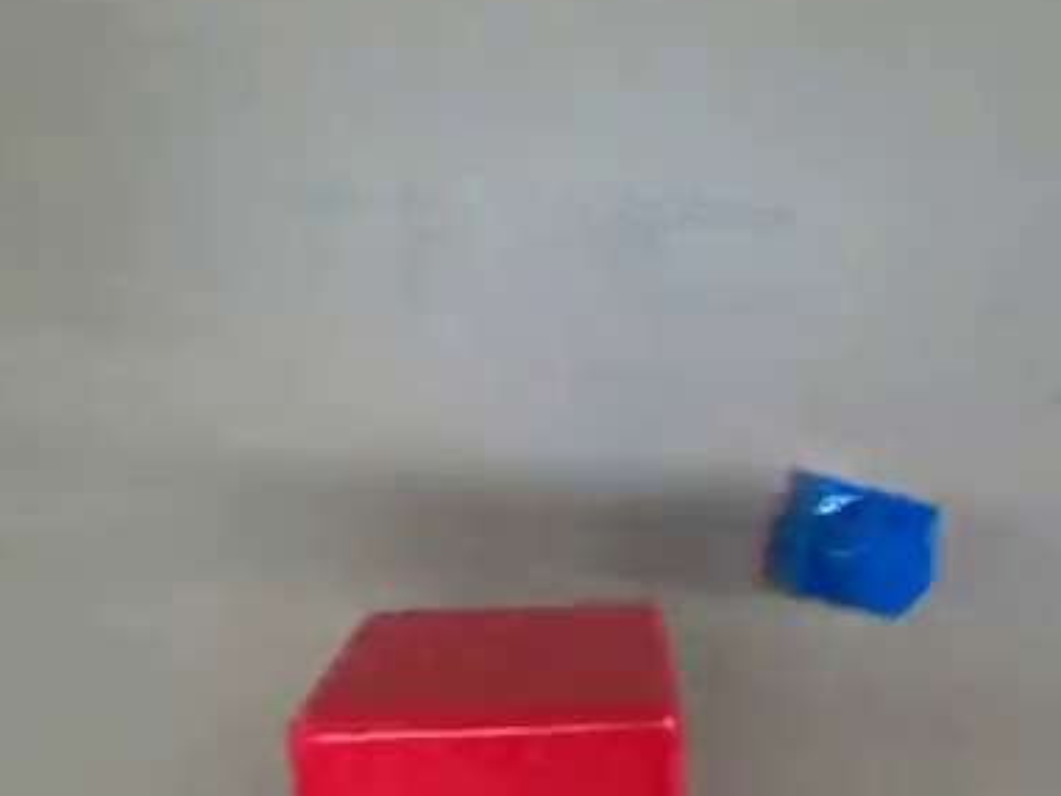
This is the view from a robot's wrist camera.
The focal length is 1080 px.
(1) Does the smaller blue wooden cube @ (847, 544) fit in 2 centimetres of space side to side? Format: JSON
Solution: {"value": false}
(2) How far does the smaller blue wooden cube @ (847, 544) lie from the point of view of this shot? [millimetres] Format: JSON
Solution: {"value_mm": 276}
